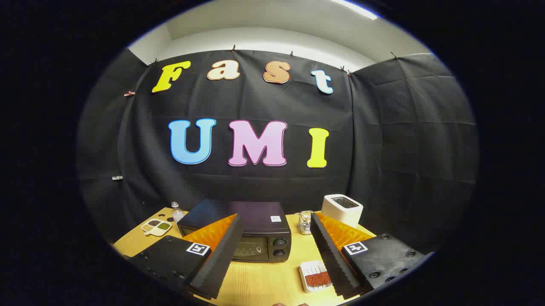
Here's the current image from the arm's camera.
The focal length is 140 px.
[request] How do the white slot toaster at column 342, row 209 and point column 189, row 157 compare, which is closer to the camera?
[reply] white slot toaster at column 342, row 209
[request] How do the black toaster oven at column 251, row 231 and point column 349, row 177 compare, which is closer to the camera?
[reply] black toaster oven at column 251, row 231
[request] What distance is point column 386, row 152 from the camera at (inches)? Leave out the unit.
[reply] 31.2
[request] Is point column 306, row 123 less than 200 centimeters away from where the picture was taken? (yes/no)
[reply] yes
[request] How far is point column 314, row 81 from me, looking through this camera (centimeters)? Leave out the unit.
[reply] 92.8
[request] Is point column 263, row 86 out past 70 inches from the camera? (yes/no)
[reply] no
